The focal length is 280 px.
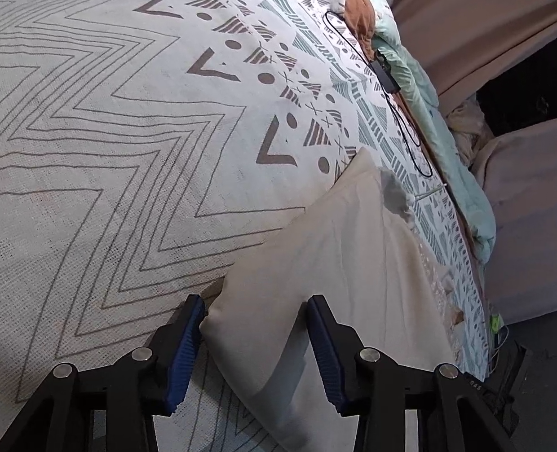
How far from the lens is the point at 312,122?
0.241 meters

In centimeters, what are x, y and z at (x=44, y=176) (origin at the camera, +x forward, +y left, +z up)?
(7.8, 9.1, 2.0)

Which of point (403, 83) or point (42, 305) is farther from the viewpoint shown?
point (403, 83)

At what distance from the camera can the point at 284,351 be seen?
116mm

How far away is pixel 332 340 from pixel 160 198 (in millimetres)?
93

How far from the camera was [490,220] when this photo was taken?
1056 millimetres

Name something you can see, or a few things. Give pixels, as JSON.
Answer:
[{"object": "black cable", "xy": [406, 131]}]

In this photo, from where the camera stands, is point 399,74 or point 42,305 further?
point 399,74

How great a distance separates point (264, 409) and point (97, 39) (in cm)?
22.3

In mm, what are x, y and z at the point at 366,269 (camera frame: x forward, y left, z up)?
(192, -64, -32)

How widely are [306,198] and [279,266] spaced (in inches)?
3.04

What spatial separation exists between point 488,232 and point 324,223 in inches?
48.73

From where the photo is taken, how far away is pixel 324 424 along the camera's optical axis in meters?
0.123

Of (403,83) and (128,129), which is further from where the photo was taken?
(403,83)

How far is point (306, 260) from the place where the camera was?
0.145m

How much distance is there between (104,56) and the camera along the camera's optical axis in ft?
0.373

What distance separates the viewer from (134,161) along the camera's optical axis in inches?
4.39

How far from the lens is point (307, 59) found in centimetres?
33.0
